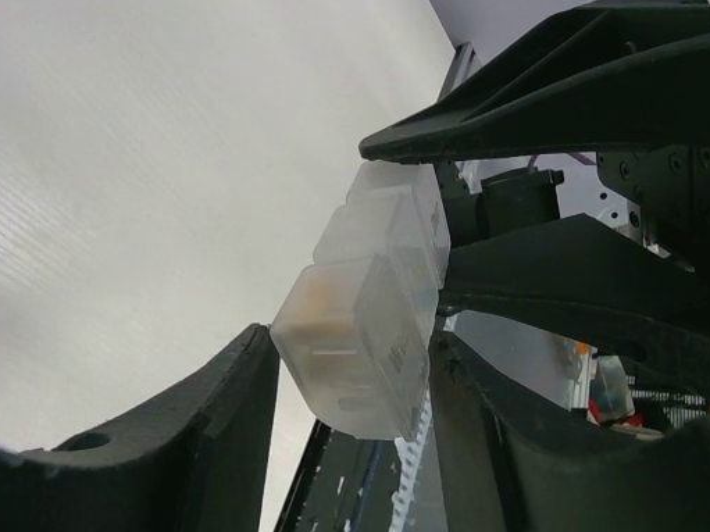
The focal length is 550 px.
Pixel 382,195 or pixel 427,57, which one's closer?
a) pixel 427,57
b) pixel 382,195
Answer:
b
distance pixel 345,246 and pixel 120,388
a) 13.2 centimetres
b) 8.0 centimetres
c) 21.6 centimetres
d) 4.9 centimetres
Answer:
c
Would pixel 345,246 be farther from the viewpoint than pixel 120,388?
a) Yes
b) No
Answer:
b
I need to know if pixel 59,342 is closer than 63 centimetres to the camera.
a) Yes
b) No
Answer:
a
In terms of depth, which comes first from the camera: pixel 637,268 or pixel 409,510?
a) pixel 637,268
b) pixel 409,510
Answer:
a
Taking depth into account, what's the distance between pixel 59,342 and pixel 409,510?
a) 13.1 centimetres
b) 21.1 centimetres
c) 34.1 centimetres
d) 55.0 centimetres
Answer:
c
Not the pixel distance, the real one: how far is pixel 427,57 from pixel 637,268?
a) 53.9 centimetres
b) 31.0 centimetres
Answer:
a
